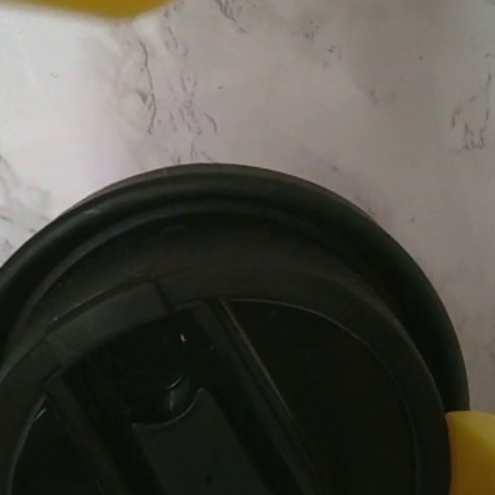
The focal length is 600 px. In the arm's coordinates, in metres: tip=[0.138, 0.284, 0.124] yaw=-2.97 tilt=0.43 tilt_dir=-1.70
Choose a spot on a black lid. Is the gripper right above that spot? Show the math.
Black lid: at (193, 366)
Where the gripper would land: (210, 434)
Gap right in the picture ≈ -0.004 m
Gap up in the picture ≈ 0.015 m
Picture right, in the arm's axes = (cos(yaw), sin(yaw)) = (cos(-2.97), sin(-2.97)) = (-0.985, -0.171)
Picture up, in the arm's axes = (-sin(yaw), cos(yaw)) = (0.171, -0.985)
Move = gap right * picture right + gap up * picture up = -0.004 * (-0.985, -0.171) + 0.015 * (0.171, -0.985) = (0.007, -0.014) m
Target = tip + move = (0.138, 0.284) + (0.007, -0.014) = (0.145, 0.270) m
Distance to move = sqrt(0.007^2 + (-0.014)^2) = 0.016 m
Lined up (within 0.02 m)? 0.016 < 0.02, so yes
